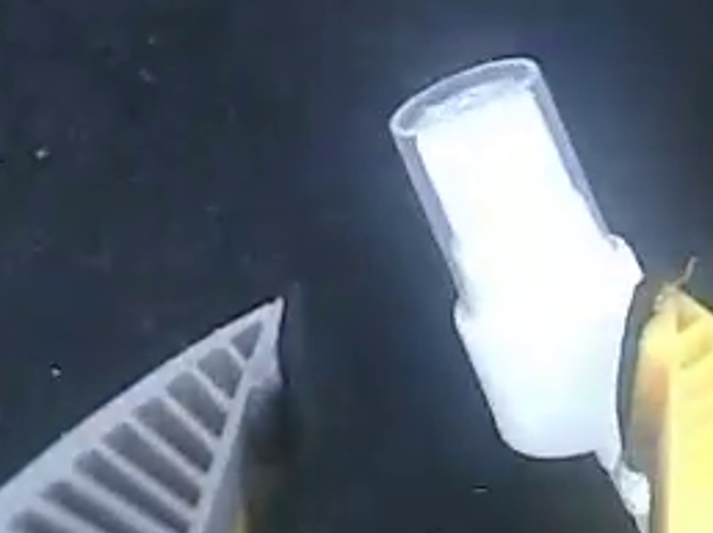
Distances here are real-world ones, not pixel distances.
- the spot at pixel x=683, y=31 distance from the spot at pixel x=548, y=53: 0.7 inches
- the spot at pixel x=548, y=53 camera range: 5.9 inches
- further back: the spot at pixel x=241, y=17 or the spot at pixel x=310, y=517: the spot at pixel x=310, y=517
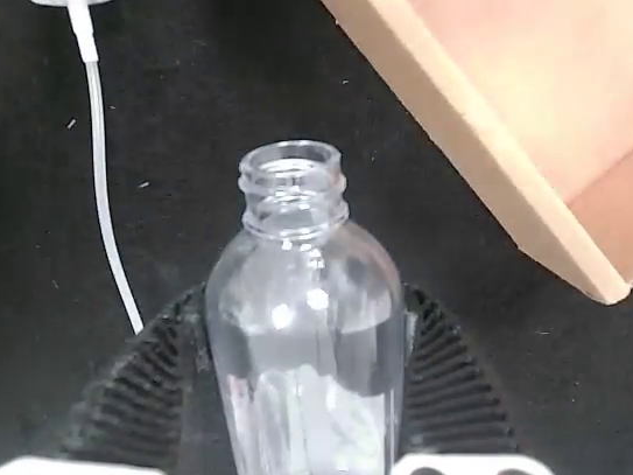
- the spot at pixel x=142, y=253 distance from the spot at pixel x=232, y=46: 2.9 inches
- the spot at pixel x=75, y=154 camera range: 6.6 inches
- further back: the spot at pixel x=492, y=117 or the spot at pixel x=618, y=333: the spot at pixel x=618, y=333
